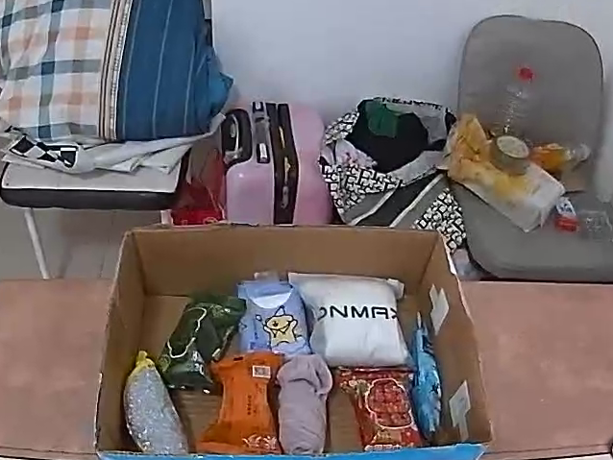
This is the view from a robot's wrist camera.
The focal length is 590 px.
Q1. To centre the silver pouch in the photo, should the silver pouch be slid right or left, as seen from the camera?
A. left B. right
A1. B

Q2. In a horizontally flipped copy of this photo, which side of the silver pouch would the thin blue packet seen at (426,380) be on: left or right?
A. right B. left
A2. B

